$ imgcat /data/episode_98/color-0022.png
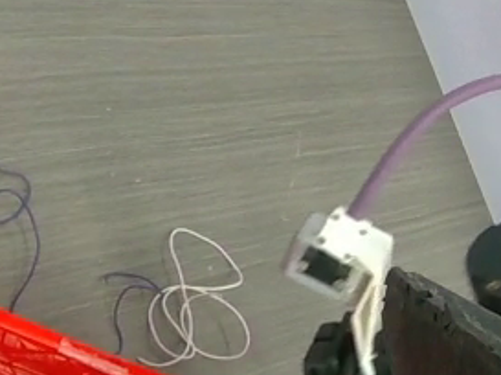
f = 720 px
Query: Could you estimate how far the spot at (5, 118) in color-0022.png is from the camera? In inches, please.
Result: 20.8 inches
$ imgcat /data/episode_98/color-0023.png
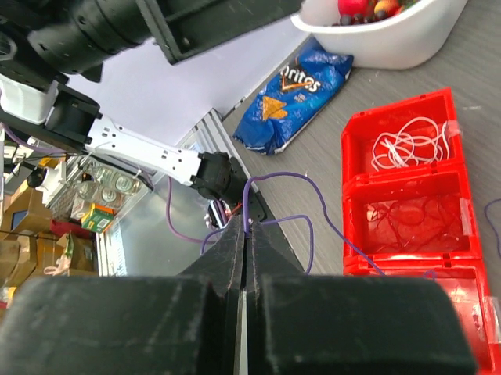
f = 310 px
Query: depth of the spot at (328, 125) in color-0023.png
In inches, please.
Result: 24.6 inches
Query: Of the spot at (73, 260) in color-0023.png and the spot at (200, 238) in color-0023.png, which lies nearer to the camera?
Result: The spot at (200, 238) in color-0023.png
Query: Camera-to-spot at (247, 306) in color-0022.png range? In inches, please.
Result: 23.2 inches
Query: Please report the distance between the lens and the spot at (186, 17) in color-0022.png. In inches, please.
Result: 26.2 inches
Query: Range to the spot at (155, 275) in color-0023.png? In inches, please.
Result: 30.7 inches
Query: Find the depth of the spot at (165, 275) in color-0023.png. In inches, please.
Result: 29.8 inches
